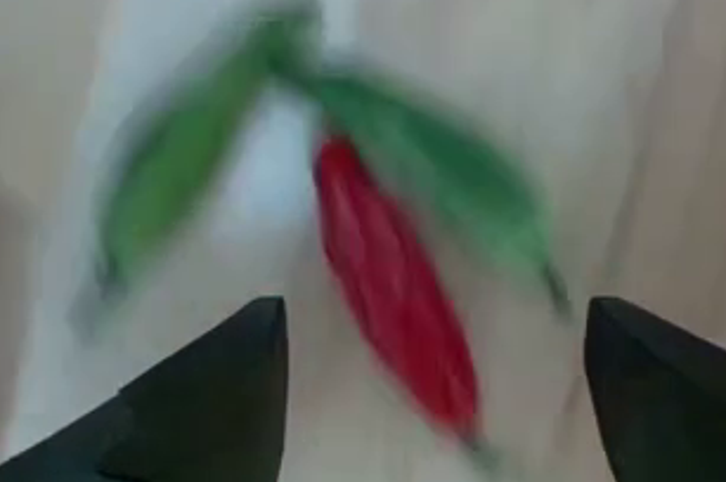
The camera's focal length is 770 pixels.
how long is the small red chili actually, not in the image
(Unit: inches)
Probably 2.3 inches.
how wide would u say the small red chili is
(Unit: inches)
About 0.6 inches, judging by the image.
